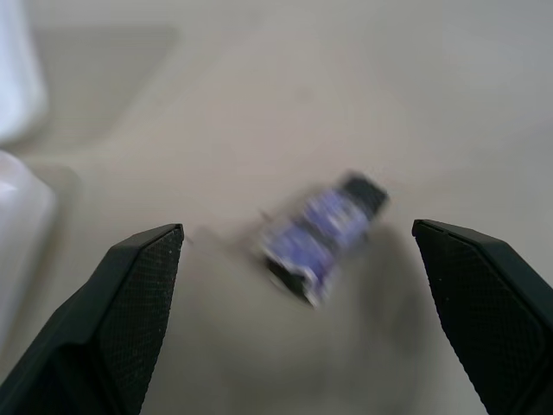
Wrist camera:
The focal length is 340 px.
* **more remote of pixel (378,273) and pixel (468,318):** pixel (378,273)
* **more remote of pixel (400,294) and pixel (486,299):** pixel (400,294)
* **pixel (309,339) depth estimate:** 9.0 cm
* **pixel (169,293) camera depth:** 8.6 cm
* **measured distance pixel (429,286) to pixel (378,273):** 1.4 cm
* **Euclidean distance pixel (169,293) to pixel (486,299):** 7.1 cm
